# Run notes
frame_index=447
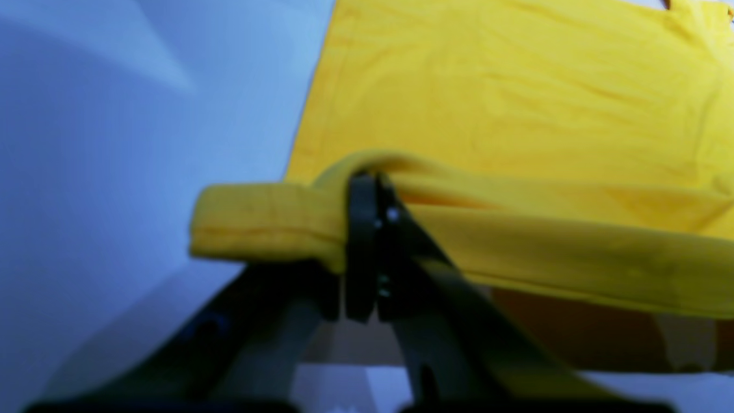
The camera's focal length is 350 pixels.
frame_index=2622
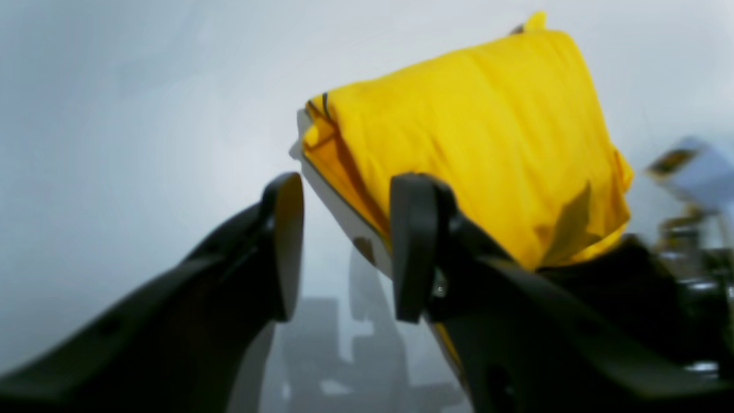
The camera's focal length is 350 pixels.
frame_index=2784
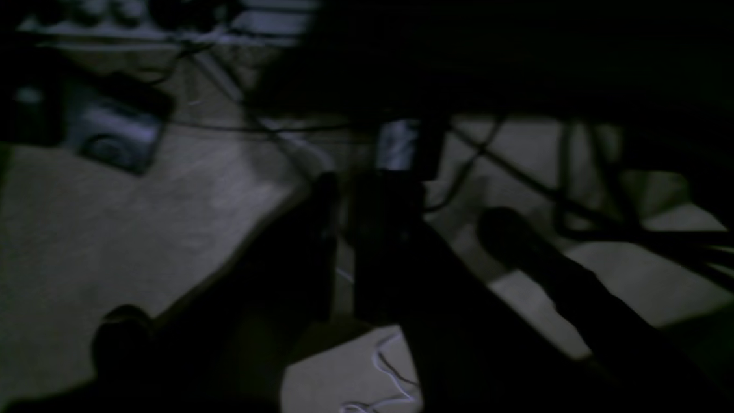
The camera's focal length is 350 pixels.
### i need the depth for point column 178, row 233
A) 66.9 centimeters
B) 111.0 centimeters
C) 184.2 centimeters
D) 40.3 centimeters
A

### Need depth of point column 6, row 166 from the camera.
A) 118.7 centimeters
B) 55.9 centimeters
B

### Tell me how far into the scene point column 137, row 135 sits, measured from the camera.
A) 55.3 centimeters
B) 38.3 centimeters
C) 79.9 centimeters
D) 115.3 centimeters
A

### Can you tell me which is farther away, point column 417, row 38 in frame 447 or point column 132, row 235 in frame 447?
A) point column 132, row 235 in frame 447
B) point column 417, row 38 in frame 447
B

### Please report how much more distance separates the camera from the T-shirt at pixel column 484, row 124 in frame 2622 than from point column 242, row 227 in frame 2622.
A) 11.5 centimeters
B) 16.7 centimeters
A

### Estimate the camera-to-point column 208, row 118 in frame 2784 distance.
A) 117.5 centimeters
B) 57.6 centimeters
B

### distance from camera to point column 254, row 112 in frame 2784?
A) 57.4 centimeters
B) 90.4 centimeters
A

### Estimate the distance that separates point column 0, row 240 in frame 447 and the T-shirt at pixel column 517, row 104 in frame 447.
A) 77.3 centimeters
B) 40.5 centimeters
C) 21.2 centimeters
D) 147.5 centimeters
B

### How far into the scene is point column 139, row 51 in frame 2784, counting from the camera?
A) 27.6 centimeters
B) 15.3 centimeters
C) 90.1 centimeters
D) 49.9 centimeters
D

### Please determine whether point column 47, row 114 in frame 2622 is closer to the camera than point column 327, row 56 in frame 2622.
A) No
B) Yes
B

